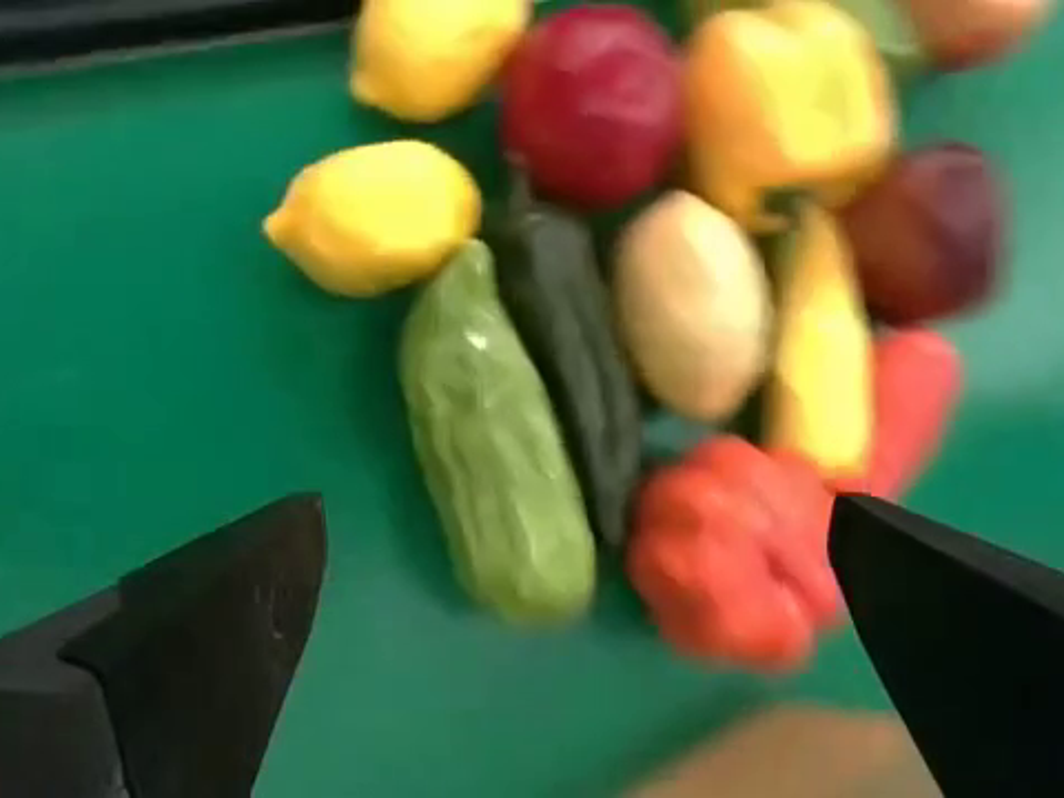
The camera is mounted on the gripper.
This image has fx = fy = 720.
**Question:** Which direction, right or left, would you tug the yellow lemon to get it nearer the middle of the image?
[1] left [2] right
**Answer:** [2] right

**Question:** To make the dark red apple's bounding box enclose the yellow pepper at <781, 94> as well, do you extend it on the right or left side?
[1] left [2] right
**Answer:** [2] right

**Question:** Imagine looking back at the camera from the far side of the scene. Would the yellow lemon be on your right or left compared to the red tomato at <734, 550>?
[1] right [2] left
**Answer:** [1] right

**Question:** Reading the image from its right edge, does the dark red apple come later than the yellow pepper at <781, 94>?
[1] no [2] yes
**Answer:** [2] yes

